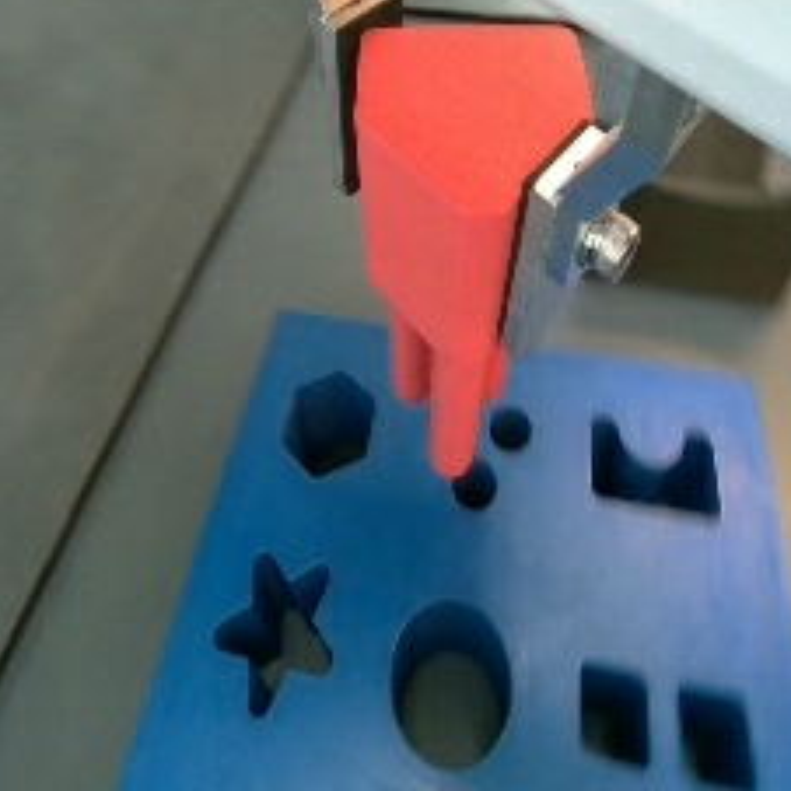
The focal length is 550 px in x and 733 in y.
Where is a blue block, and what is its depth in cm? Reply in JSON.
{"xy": [610, 558], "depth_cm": 20.9}
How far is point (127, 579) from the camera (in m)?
0.27
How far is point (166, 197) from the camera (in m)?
0.35
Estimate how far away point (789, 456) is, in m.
0.28
